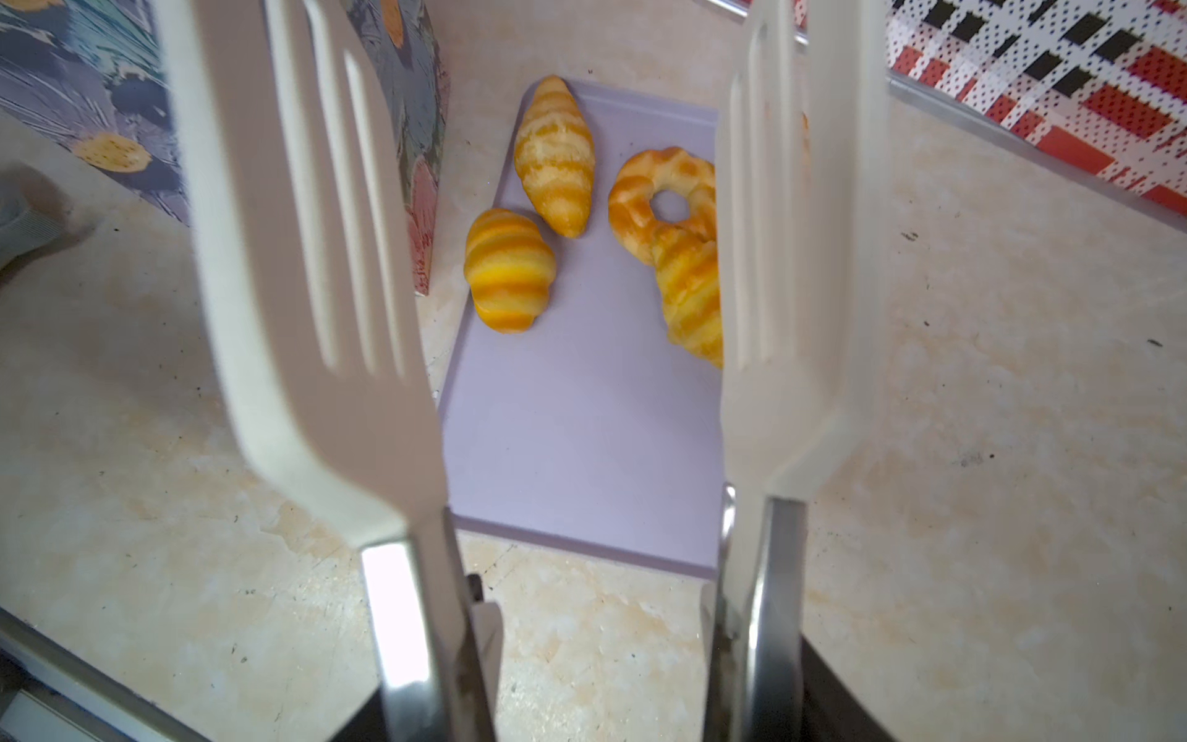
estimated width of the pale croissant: 6.7 cm
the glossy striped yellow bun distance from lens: 30.1 cm
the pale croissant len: 12.8 cm
